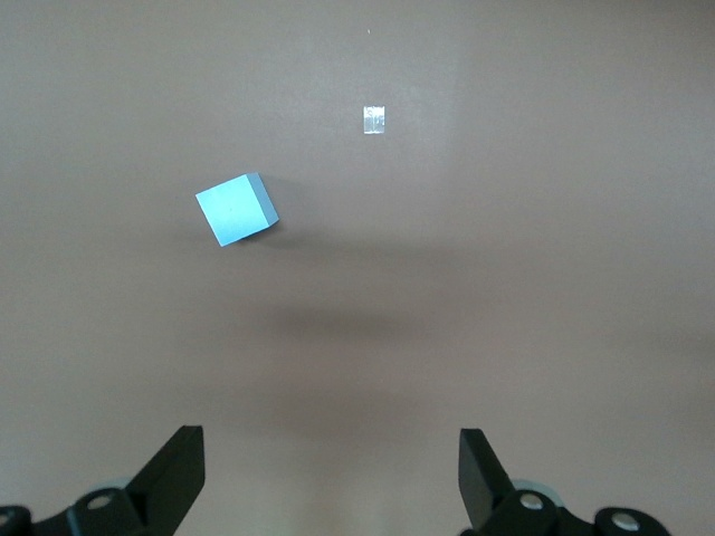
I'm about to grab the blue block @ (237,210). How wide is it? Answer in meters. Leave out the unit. 0.073
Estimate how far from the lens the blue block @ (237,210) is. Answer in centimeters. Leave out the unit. 46.8
